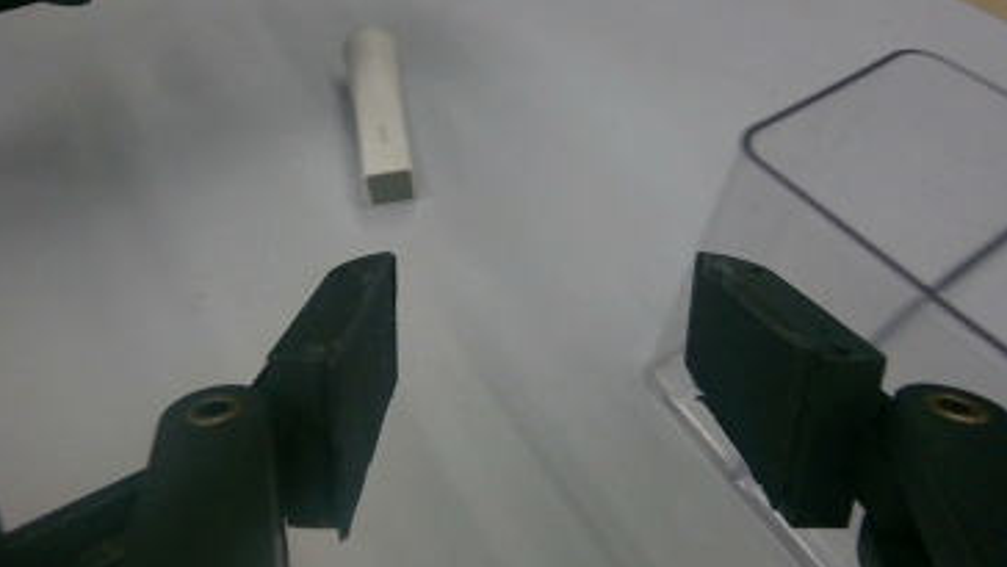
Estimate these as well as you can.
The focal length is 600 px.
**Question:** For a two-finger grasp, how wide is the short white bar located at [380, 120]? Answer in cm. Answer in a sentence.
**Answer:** A gripper closing on the short white bar located at [380, 120] needs an opening of about 2.0 centimetres.

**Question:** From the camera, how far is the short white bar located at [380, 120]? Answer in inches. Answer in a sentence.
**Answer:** Measured from the camera, the short white bar located at [380, 120] is 9.9 inches away.

